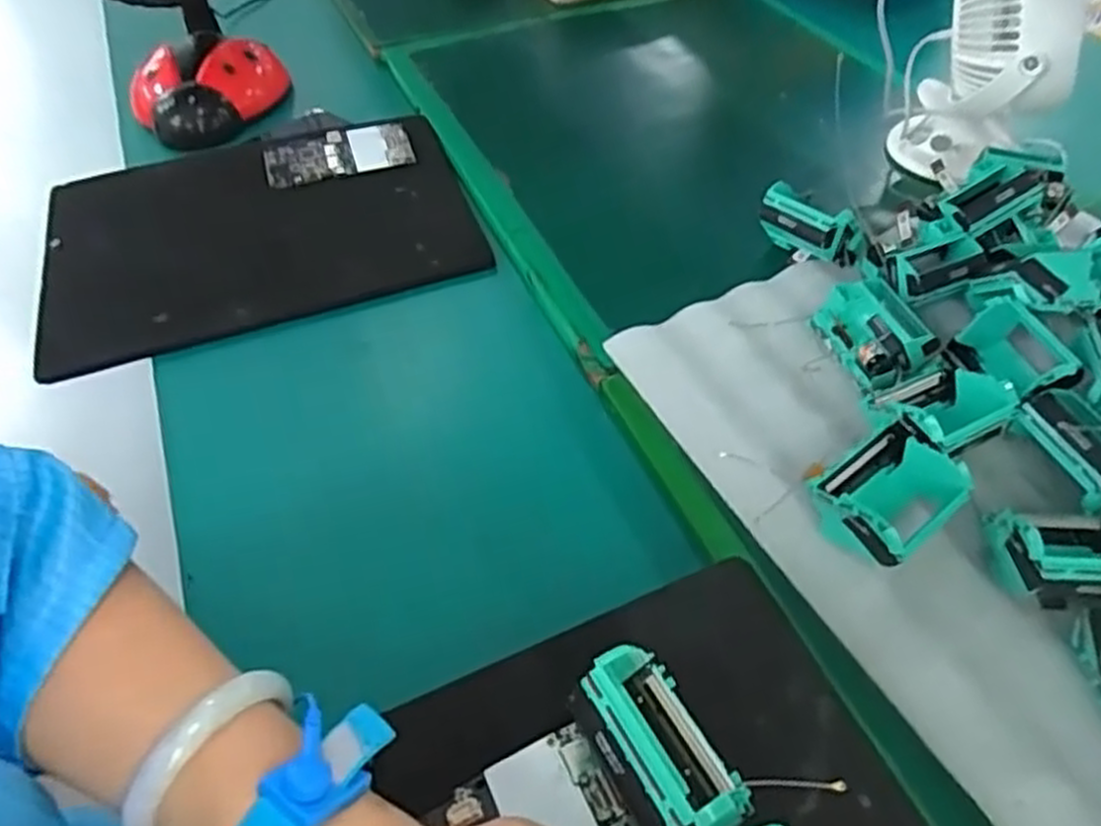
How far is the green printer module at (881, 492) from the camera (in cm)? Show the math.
Edge pixels: (832, 541), (938, 445)
Real size ~ 8.0 cm
Size in pixels = sqrt((938 - 832)**2 + (541 - 445)**2) = 143 px
Focal length ~ 800 px
Depth = focal length * real size / size in pixels = 800 * 8.0 / 143 = 44.8 cm
